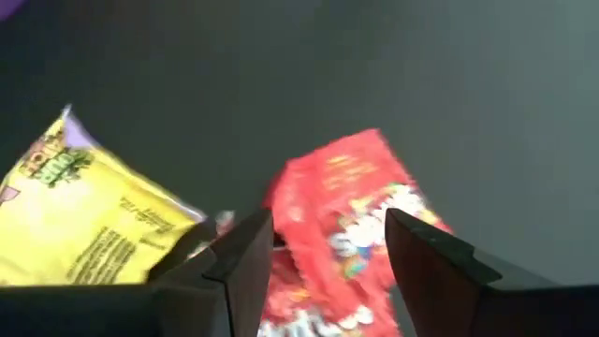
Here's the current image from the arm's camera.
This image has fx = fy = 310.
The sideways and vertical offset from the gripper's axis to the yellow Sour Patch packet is 8.8 centimeters to the left and 0.3 centimeters down.
